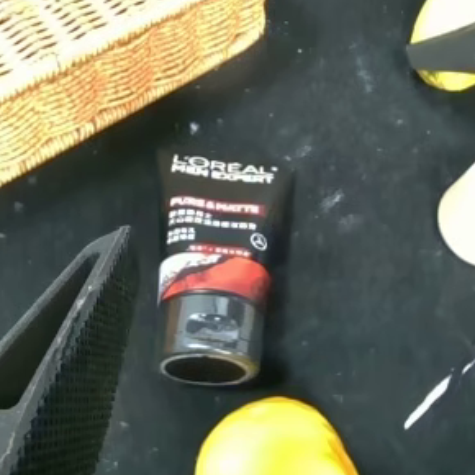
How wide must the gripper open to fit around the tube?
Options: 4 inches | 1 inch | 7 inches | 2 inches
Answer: 2 inches
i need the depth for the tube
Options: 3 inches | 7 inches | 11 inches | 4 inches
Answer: 11 inches
